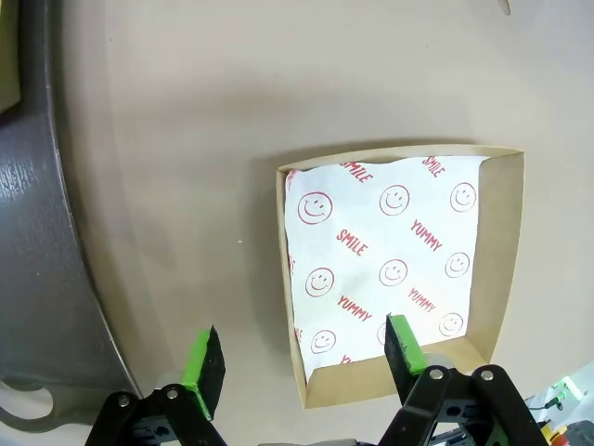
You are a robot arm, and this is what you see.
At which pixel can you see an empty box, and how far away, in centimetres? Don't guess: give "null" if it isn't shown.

(390,269), 19.3 cm

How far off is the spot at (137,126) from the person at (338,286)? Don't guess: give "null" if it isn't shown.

null

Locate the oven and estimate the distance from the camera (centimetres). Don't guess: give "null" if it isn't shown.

null

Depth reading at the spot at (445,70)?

Somewhere near 16.0 cm.

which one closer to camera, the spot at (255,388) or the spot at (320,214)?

The spot at (320,214) is closer.

